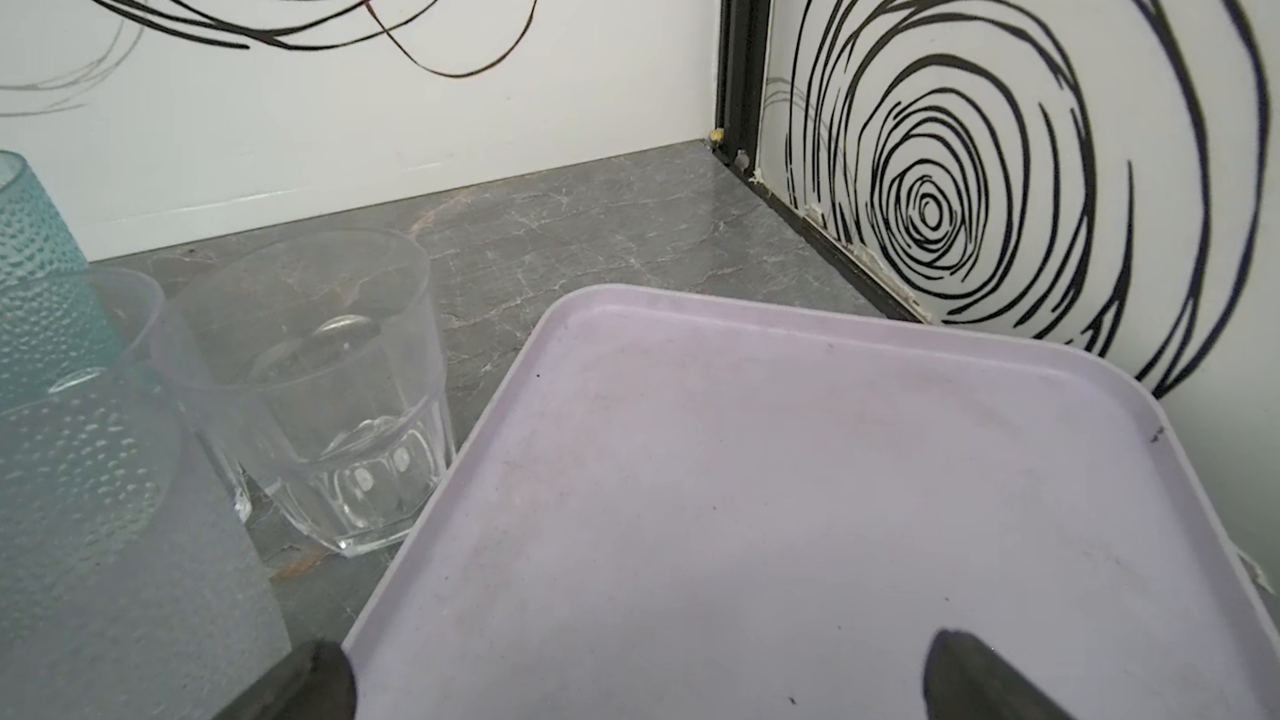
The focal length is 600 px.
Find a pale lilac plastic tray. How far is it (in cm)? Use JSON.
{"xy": [747, 491], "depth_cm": 23.9}
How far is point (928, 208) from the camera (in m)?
0.36
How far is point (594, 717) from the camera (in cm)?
18.2
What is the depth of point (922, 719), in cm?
17.7
